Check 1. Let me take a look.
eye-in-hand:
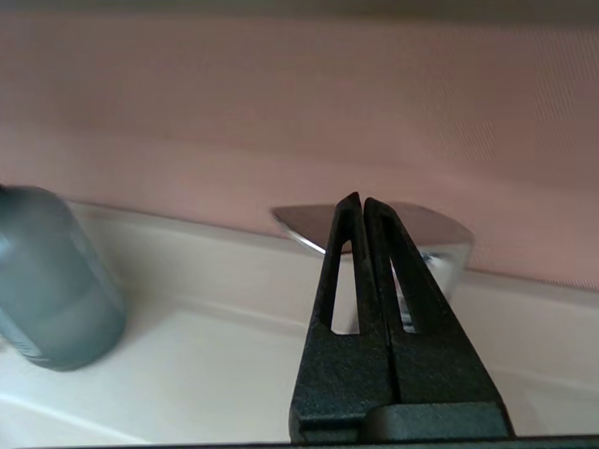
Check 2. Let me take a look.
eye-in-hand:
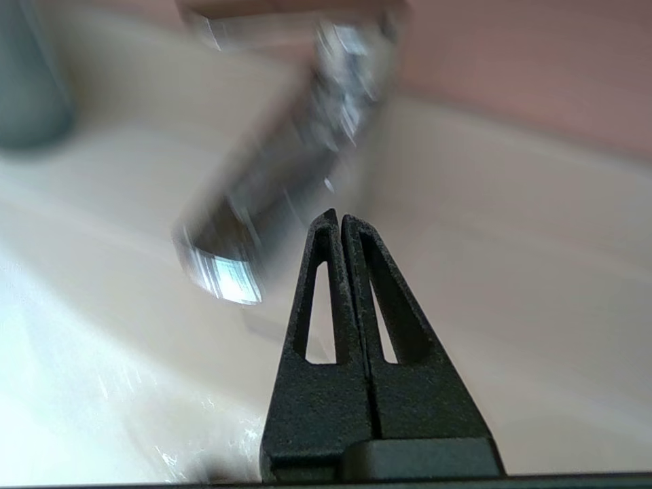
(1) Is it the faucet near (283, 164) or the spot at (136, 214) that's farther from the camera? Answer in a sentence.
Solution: Between the faucet near (283, 164) and the spot at (136, 214), the greater distance from the camera belongs to the spot at (136, 214).
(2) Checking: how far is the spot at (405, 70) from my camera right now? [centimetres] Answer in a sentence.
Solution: The spot at (405, 70) sits 27.3 cm from the camera.
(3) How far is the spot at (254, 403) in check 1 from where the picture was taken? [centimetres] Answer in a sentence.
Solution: The z-distance from the camera to the spot at (254, 403) in check 1 is 27.9 cm.
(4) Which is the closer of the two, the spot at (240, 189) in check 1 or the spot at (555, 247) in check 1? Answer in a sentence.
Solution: Of the spot at (240, 189) in check 1 and the spot at (555, 247) in check 1, the lower depth value goes to the spot at (555, 247) in check 1.
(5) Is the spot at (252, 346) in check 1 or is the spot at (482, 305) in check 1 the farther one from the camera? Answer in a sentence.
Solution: Comparing how far the spot at (252, 346) in check 1 and the spot at (482, 305) in check 1 are from the camera, the farther is the spot at (252, 346) in check 1.
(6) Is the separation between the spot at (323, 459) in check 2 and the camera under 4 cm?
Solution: No
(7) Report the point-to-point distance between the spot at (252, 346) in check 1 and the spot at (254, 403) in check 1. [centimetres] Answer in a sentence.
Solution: The distance from the spot at (252, 346) in check 1 to the spot at (254, 403) in check 1 is 4.5 cm.
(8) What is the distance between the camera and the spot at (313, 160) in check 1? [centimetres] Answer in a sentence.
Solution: The distance from the camera to the spot at (313, 160) in check 1 is 24.0 cm.
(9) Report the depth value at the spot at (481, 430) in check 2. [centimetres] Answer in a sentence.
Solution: Along the camera's viewing axis, the spot at (481, 430) in check 2 is 7.0 cm out.
